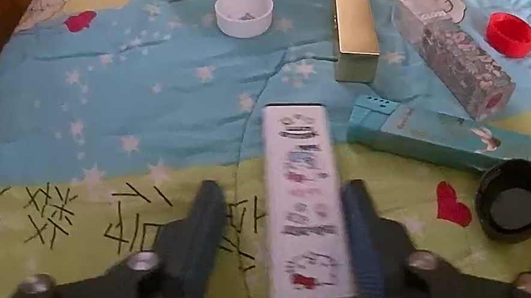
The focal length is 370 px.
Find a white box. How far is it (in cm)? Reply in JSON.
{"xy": [310, 267], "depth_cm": 9.9}
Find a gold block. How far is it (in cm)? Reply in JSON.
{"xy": [356, 42], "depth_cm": 16.2}
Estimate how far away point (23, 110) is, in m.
0.150
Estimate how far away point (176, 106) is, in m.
0.155
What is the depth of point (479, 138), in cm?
13.1
